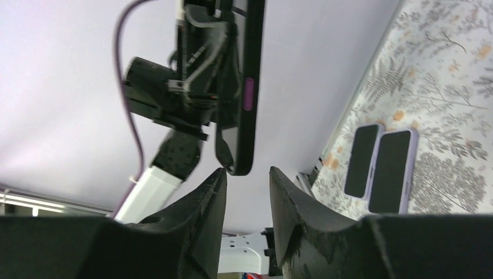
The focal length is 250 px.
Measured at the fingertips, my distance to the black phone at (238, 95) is 0.048 metres.
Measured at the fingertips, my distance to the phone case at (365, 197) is 0.389 metres.
